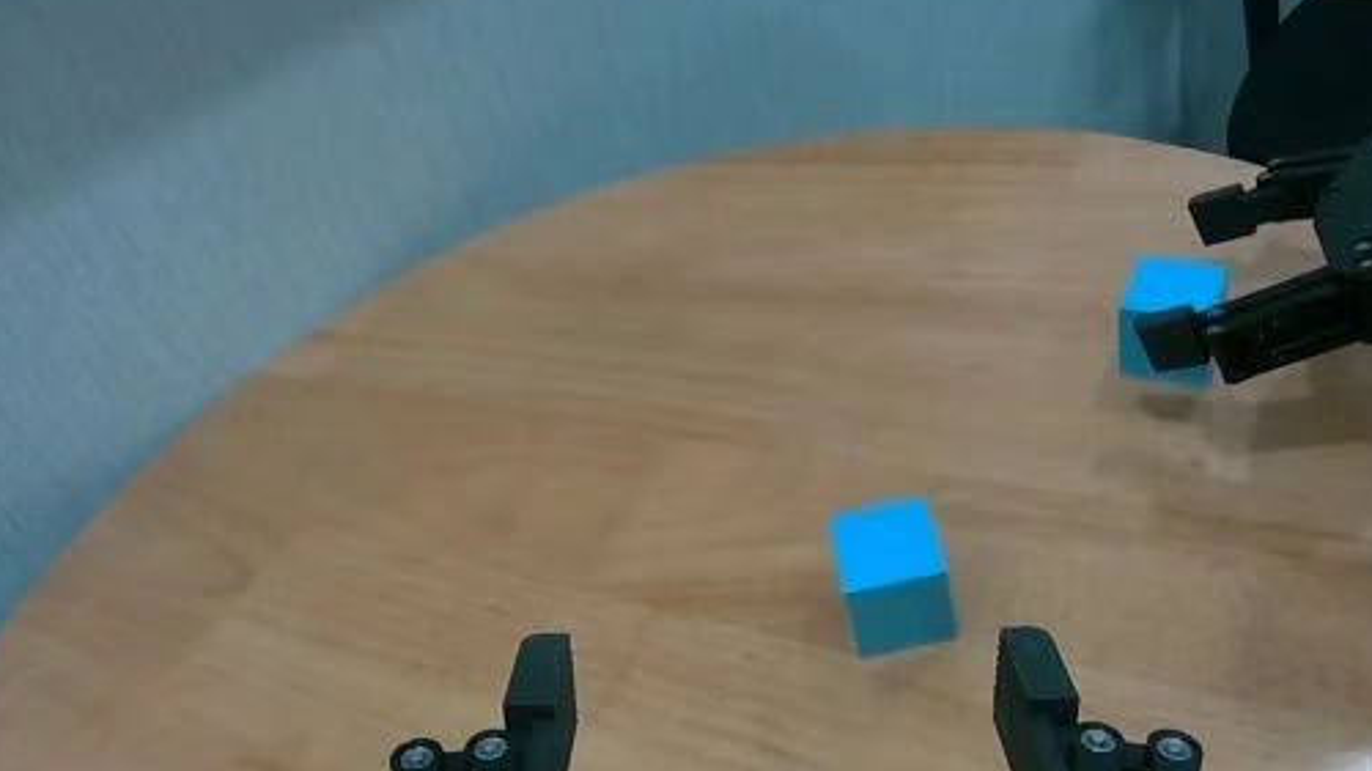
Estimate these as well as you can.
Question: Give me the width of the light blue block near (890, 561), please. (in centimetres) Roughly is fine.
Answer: 3

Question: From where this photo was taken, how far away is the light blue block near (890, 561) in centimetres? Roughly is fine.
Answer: 30

